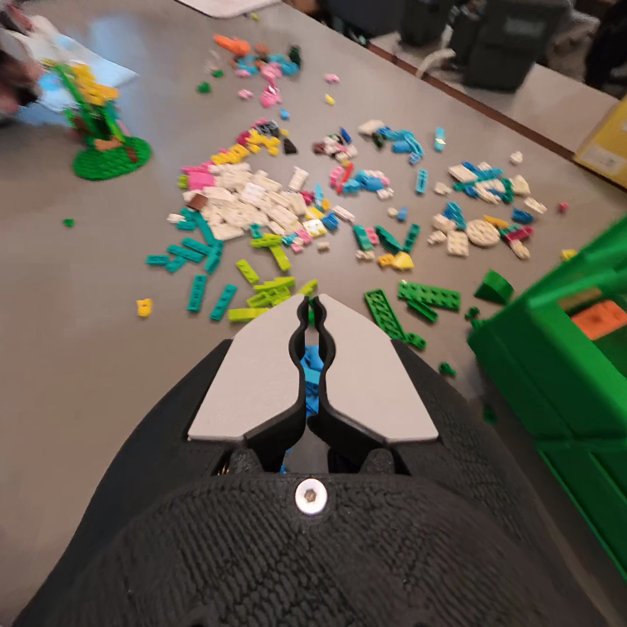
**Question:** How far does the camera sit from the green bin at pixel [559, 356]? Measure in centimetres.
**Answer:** 11.4 cm from the camera.

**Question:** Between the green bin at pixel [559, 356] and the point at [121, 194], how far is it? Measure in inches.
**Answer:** 14.3 in

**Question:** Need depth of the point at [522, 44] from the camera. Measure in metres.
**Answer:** I'd estimate 0.305 m.

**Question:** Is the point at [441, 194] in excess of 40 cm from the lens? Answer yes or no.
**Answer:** No

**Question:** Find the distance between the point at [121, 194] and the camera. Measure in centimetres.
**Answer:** Its depth is about 26.5 cm.

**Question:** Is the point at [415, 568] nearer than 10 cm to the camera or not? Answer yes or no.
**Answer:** Yes

